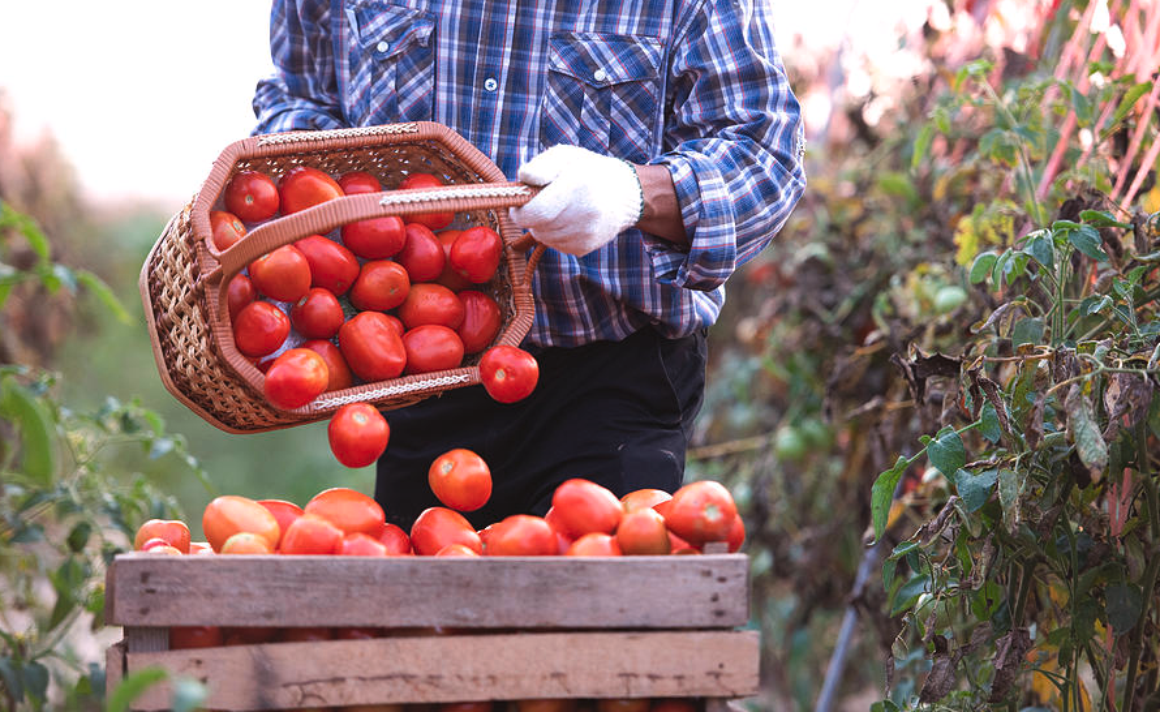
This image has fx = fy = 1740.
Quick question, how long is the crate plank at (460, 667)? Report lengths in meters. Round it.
around 0.5 m
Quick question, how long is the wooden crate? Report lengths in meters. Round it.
around 0.5 m
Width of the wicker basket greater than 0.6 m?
no
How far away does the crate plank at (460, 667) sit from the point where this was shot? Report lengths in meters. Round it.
around 1.4 m
